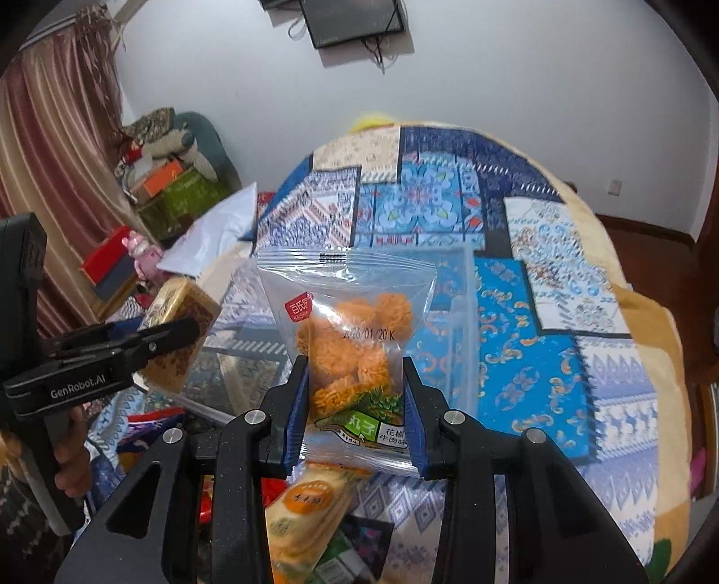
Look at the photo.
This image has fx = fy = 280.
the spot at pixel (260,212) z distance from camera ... 85 centimeters
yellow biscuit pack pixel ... (310,507)
